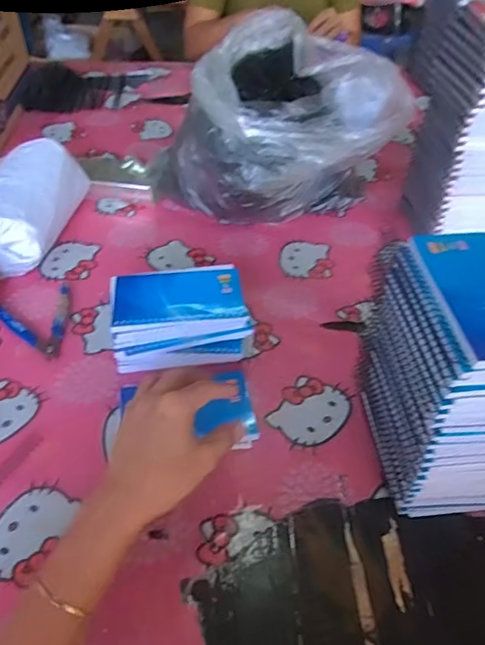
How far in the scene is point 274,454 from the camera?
495 mm

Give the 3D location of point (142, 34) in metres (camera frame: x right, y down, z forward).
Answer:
(-0.440, -1.272, 2.271)

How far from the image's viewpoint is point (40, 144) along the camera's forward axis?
715 millimetres

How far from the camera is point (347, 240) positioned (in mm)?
737

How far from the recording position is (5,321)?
1.982ft

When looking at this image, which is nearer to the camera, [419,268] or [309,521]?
[419,268]

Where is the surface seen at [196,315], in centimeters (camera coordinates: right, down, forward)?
(-4.6, -0.7, 51.7)

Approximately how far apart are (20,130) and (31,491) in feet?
2.43

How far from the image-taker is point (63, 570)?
0.32 metres

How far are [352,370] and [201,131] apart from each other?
0.38 metres

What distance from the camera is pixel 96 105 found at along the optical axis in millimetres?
1071

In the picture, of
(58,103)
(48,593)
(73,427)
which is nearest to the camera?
(48,593)

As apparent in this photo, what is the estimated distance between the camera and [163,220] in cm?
77.3

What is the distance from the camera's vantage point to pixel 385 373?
471 millimetres

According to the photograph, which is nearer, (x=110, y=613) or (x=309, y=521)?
(x=110, y=613)

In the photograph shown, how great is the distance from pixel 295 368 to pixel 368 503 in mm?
164

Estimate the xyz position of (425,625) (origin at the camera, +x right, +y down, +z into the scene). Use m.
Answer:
(0.140, 0.232, 0.396)

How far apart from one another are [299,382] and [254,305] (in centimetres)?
12.9

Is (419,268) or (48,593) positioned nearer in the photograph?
(48,593)

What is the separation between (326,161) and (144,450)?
0.49 m

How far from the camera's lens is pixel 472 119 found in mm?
573

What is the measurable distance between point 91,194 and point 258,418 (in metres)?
0.47

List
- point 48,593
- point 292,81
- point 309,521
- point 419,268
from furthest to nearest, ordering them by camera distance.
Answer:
point 292,81 > point 309,521 > point 419,268 > point 48,593
